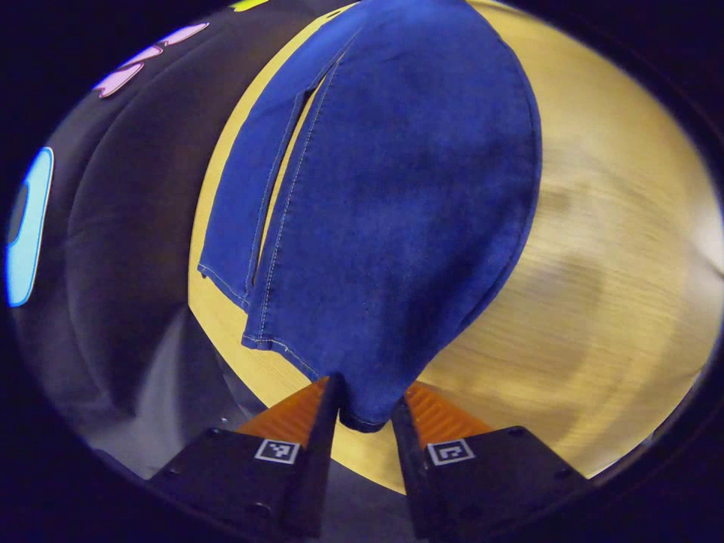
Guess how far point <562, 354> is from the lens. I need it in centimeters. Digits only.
8.0
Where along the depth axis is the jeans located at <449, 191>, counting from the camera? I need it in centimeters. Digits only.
10.8
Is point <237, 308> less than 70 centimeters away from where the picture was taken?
Yes
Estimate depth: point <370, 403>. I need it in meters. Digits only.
0.125
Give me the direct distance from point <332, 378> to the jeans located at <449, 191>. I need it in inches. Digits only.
5.5
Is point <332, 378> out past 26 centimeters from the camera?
No
